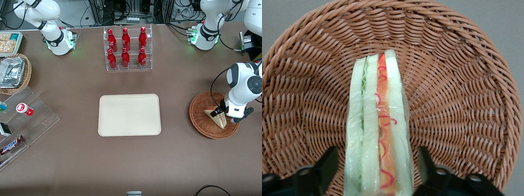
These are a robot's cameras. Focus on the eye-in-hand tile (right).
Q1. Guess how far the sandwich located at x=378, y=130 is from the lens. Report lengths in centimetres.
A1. 13.8

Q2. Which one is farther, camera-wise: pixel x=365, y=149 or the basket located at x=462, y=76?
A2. basket located at x=462, y=76

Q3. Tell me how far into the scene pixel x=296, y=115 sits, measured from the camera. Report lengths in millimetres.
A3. 223

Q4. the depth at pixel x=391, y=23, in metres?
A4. 0.185

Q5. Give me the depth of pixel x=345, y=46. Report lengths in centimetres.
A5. 20.7

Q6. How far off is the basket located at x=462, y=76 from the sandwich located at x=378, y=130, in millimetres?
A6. 130

